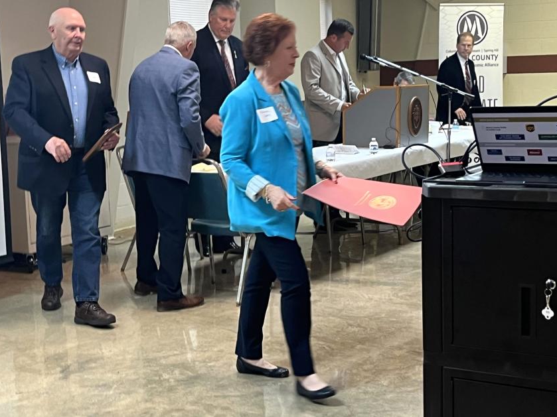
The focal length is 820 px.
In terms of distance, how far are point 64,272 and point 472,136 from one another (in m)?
3.14

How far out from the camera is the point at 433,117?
32.6 ft

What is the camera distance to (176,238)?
425 cm

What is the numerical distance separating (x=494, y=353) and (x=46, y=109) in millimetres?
2761

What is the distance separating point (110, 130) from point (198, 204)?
747mm

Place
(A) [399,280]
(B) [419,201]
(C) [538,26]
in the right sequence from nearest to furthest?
1. (B) [419,201]
2. (A) [399,280]
3. (C) [538,26]

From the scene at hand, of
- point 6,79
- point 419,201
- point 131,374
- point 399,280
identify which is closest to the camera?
point 419,201

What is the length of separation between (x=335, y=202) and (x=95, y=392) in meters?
1.24

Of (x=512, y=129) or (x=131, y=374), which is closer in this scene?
(x=512, y=129)

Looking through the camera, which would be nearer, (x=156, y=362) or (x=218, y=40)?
(x=156, y=362)

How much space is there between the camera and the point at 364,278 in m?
4.94

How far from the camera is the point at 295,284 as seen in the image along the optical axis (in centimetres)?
291

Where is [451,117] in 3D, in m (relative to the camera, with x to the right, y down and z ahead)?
(1.63, -0.86, 7.77)

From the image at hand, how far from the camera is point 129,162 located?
4.24m

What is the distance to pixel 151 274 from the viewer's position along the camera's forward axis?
470 cm

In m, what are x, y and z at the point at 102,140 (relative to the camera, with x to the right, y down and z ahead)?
(-0.86, -0.33, 3.99)

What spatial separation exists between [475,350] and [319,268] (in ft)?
10.6

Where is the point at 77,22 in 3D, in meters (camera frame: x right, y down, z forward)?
(-0.98, -0.91, 3.97)

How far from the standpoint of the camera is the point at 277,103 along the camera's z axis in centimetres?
296

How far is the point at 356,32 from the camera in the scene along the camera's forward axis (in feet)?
34.2

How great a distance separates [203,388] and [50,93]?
172cm

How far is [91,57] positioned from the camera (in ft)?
13.8

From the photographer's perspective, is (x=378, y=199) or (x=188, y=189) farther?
(x=188, y=189)
